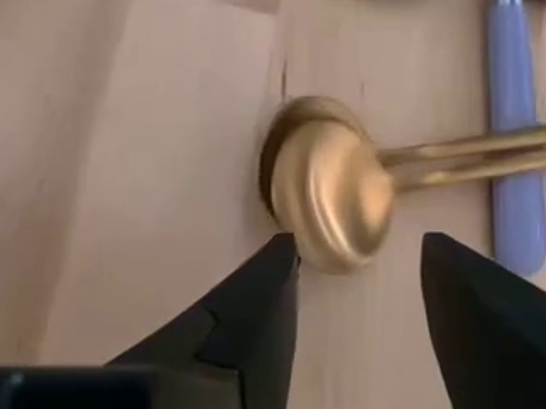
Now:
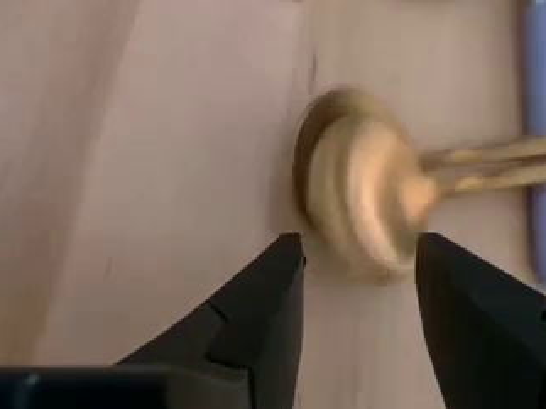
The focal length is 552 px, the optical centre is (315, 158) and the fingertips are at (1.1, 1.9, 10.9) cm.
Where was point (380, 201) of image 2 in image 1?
[339, 198]
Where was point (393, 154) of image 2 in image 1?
[353, 154]
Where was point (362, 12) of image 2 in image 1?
[333, 21]
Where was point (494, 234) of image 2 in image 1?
[456, 222]
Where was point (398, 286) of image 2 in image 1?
[357, 277]
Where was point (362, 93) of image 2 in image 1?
[326, 99]
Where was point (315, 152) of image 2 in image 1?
[278, 156]
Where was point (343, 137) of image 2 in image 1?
[306, 141]
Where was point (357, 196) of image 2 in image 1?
[317, 194]
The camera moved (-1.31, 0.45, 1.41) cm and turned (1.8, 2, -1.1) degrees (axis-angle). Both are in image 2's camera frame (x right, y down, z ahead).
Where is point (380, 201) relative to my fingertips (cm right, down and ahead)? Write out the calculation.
Match in image 1: (339, 198)
Lens distortion: small
Corrected for the turn = (339, 198) rotated by (-1.8, -2, 1.1) degrees = (319, 216)
Shift in x = 319 − 380 = -61 px
Pixels from centre = 319 − 315 = 4 px
Depth = (focal length × move right − pixels from centre × move ahead) ÷ shift = (552 × (-1.31) − 4 × 1.41) ÷ (-61) = (-723.12 − 5.64) ÷ (-61) = -728.76 ÷ (-61) = 11.9 cm
Right of the camera = (x − centre x) × depth ÷ focal length = (380 − 315) × 11.9 ÷ 552 = 1.4 cm
Down from the camera = (y − centre y) × depth ÷ focal length = (201 − 158) × 11.9 ÷ 552 = 0.9 cm
From the fingertips = (right, down, depth) − fingertips = (1.4, 0.9, 11.9) − (1.1, 1.9, 10.9) = (0.3, -1.0, 1.0) cm
Between the fingers? maybe
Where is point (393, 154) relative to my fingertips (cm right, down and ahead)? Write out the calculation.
Match in image 1: (353, 154)
Lens distortion: small
Corrected for the turn = (353, 154) rotated by (-1.8, -2, 1.1) degrees = (334, 172)
Shift in x = 334 − 393 = -59 px
Pixels from centre = 334 − 315 = 19 px
Depth = (focal length × move right − pixels from centre × move ahead) ÷ shift = (552 × (-1.31) − 19 × 1.41) ÷ (-59) = (-723.12 − 26.79) ÷ (-59) = -749.91 ÷ (-59) = 12.7 cm
Right of the camera = (x − centre x) × depth ÷ focal length = (393 − 315) × 12.7 ÷ 552 = 1.8 cm
Down from the camera = (y − centre y) × depth ÷ focal length = (154 − 158) × 12.7 ÷ 552 = -0.1 cm
From the fingertips = (right, down, depth) − fingertips = (1.8, -0.1, 12.7) − (1.1, 1.9, 10.9) = (0.7, -2.0, 1.8) cm
Between the fingers? no
